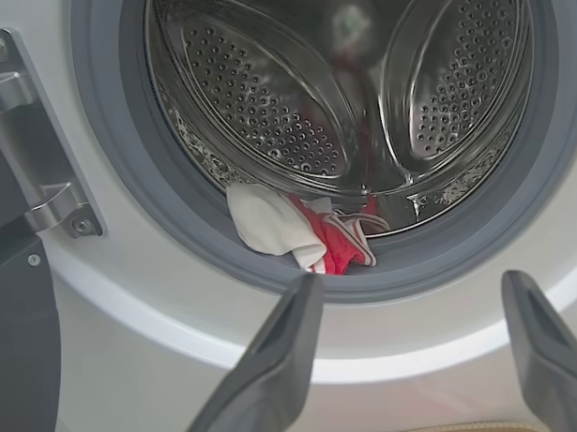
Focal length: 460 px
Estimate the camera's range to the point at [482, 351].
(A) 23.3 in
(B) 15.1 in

(B)

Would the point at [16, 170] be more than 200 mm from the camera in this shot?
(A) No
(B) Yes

(B)

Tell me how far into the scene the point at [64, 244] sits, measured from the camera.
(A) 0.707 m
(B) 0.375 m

(B)

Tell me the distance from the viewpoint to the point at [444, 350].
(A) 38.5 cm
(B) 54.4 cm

(A)

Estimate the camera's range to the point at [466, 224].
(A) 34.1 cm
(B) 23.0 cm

(A)

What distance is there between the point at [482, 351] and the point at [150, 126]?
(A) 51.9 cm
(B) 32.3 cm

(B)

